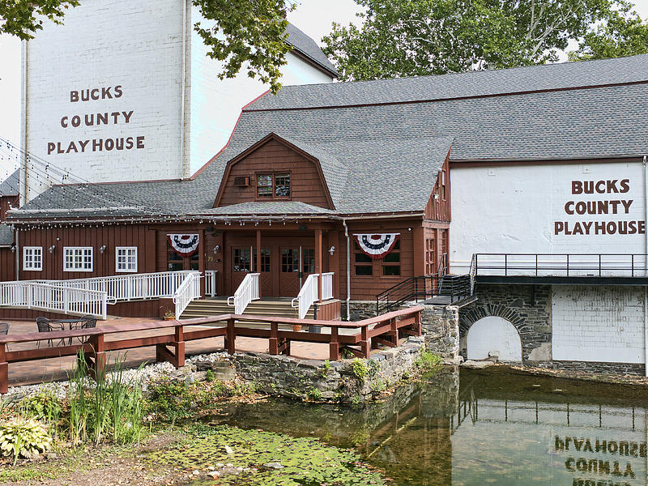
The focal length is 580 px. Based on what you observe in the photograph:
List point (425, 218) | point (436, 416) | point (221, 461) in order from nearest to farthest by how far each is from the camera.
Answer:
point (221, 461) < point (436, 416) < point (425, 218)

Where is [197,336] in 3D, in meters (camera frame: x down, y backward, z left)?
(1.86, -11.66, 2.52)

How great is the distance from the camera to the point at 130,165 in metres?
23.0

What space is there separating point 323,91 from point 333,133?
4.02 m

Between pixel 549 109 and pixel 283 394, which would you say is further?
pixel 549 109

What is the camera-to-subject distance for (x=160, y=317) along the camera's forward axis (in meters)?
18.4

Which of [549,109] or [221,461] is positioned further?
[549,109]

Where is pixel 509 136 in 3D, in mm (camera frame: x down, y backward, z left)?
(-3761, -20495, -6563)

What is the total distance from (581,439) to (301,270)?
1051 cm

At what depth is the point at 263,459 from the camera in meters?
8.25

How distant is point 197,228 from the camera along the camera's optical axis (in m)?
19.6

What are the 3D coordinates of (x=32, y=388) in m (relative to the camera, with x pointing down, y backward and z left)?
(2.26, -9.13, 4.52)

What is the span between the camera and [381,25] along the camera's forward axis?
37853 millimetres

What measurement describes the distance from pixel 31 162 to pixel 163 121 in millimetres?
6575

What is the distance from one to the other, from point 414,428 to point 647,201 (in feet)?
41.1

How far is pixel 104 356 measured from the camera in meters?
9.72

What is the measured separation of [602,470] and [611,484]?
0.59 meters

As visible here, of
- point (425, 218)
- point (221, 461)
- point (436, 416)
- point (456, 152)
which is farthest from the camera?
point (456, 152)

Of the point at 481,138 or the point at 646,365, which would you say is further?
the point at 481,138

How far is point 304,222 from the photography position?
17.1 m

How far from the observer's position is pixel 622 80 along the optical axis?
68.6 ft

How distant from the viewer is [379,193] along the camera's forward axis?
18.4 metres

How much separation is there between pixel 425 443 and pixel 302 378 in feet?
10.1
